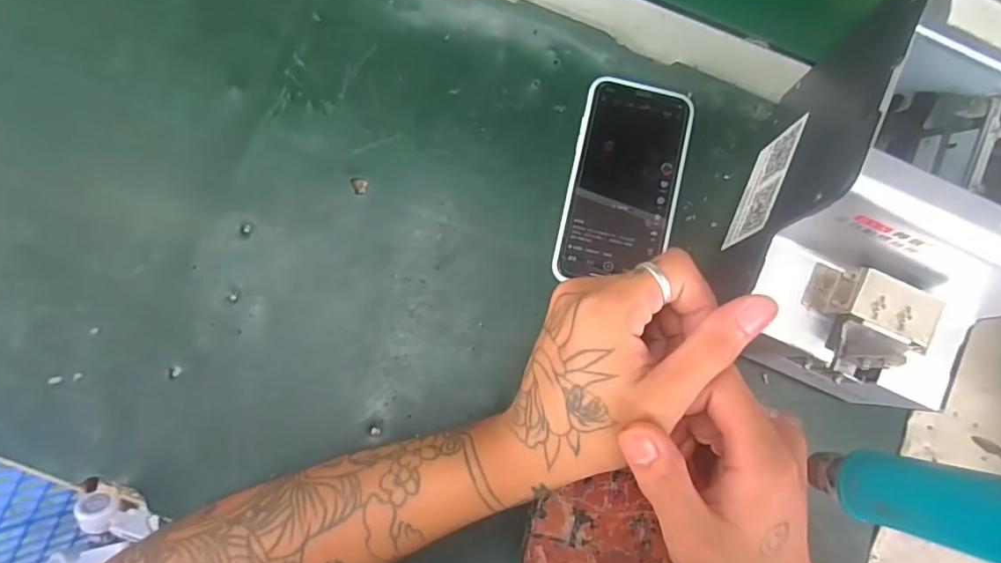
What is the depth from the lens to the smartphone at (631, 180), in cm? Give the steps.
Edge pixels: (644, 85), (603, 276)
True span across the view ≈ 13.4 cm
Span in the image = √((644 − 603)² + (276 − 85)²) = 195 px
Focal length ≈ 550 px
Distance = focal length × true span / span in the image = 550 × 13.4 / 195 = 37.8 cm
